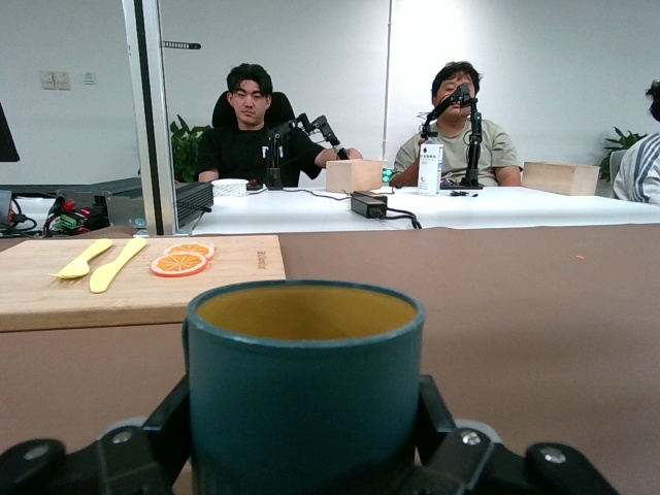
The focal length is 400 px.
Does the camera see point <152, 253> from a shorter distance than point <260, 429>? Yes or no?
no
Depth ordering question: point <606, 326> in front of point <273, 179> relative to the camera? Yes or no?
yes
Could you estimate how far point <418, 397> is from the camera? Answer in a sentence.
The distance from the camera to point <418, 397> is 133 millimetres.
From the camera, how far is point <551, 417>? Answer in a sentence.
The depth at point <551, 417> is 229 millimetres.
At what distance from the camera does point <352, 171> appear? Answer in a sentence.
The estimated depth of point <352, 171> from the camera is 1183 millimetres.
